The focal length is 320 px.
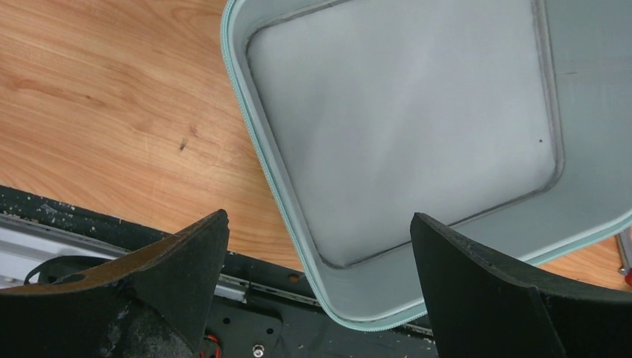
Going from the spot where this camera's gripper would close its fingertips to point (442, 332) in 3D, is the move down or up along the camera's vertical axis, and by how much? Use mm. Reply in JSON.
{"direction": "down", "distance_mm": 35}

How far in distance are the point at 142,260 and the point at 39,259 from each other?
251 millimetres

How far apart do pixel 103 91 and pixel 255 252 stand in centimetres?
17.1

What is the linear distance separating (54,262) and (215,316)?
137mm

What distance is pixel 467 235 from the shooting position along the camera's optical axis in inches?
10.76

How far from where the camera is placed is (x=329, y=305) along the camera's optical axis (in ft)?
0.69

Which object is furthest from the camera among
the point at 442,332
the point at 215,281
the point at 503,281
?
the point at 215,281

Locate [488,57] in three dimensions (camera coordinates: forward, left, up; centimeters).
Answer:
(26.8, -14.0, 10.5)

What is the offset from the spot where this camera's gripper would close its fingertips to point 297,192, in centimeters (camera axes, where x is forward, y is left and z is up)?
(12.3, 1.9, 0.8)

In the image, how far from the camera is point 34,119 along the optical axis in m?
0.23

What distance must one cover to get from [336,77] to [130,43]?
0.15 metres

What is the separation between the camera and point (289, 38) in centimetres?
24.3

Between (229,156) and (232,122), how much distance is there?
0.03 m

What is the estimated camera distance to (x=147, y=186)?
0.26m

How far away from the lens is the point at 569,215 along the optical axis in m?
0.25

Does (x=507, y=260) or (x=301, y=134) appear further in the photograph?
(x=301, y=134)

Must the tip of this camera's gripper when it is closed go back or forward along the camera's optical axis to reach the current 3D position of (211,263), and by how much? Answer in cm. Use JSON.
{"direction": "back", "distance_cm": 2.2}

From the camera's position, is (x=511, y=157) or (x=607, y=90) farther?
(x=511, y=157)

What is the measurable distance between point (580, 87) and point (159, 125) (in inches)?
12.98

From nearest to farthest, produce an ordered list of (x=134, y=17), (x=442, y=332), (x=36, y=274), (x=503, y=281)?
1. (x=503, y=281)
2. (x=442, y=332)
3. (x=134, y=17)
4. (x=36, y=274)

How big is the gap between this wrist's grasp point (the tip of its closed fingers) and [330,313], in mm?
88

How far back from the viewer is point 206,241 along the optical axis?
0.400 feet

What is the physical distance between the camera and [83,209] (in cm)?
26.6

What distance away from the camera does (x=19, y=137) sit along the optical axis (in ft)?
0.77

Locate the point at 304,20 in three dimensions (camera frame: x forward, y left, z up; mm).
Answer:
(241, 13, 121)

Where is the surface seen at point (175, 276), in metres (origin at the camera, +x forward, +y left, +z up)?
(0.096, 0.044, -0.028)
